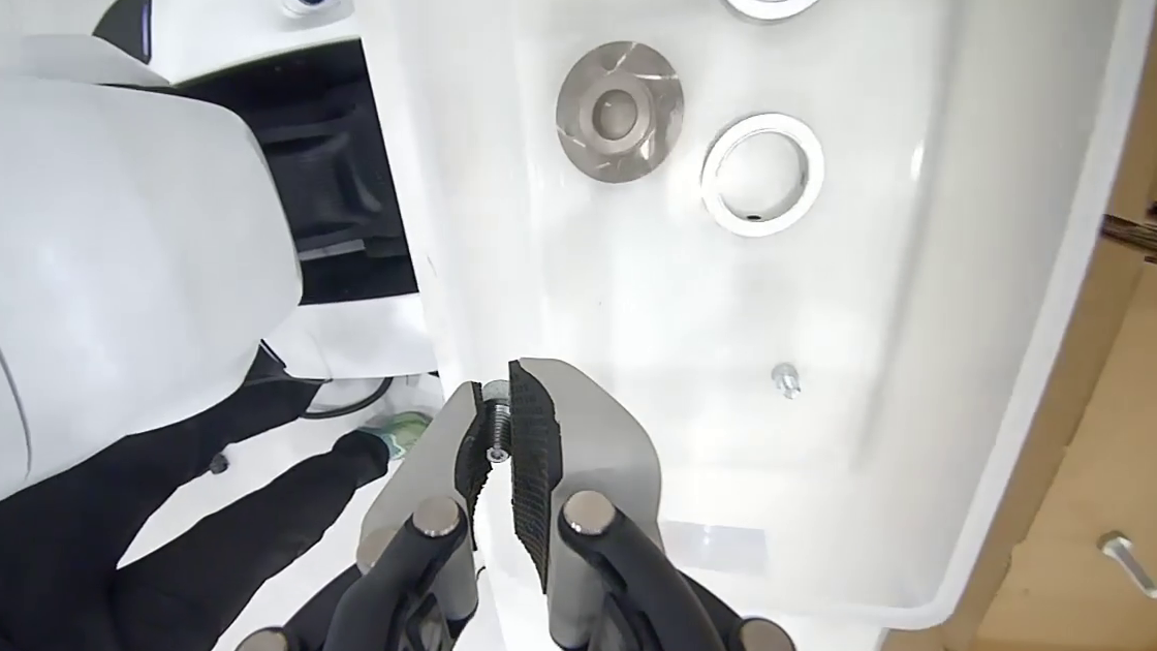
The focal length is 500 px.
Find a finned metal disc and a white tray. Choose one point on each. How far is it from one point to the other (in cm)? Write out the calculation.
Finned metal disc: at (621, 124), depth: about 20.5 cm
White tray: at (886, 279), depth: about 22.1 cm
Offset across the image: about 14.1 cm
Depth offset = 22.1 - 20.5 = 1.6 cm
Total distance = sqrt(offset across the image^2 + depth offset^2) = sqrt(14.1^2 + 1.6^2) = 14.2 cm
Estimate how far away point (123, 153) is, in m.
0.235
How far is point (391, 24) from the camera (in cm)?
22.6
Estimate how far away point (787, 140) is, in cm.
20.7
